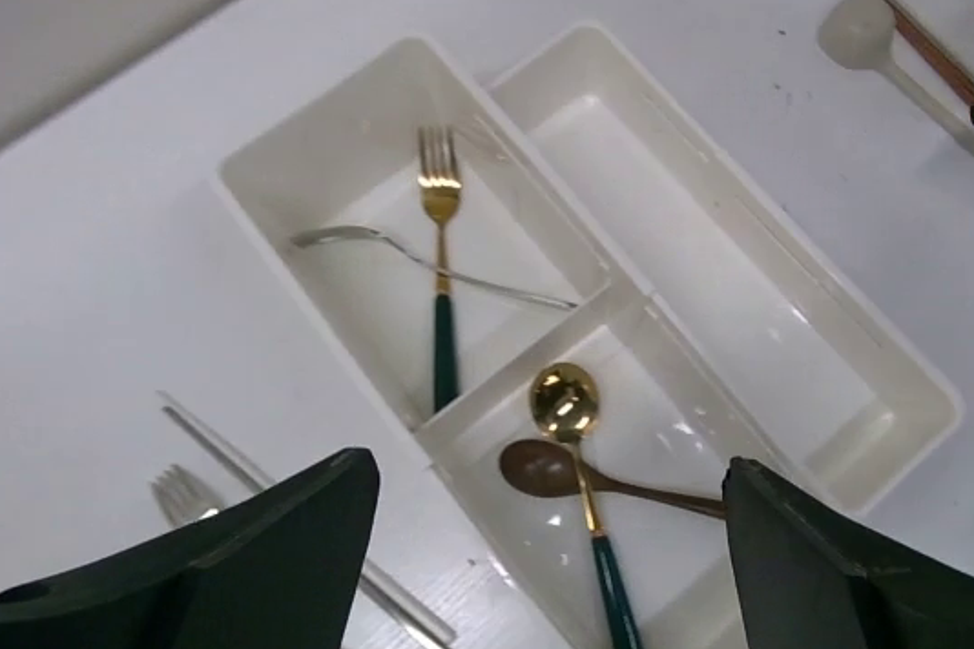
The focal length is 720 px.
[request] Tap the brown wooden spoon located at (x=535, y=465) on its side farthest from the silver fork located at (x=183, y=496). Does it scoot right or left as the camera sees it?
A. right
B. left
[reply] B
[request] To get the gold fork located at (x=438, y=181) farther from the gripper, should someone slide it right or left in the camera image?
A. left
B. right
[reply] A
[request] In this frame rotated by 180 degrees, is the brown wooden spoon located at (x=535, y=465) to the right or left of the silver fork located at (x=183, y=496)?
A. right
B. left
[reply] B
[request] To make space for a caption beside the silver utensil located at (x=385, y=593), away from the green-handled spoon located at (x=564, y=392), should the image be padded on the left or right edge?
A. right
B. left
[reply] B
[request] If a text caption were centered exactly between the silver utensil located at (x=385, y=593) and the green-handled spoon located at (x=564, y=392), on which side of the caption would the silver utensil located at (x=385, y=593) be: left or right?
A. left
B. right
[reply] A
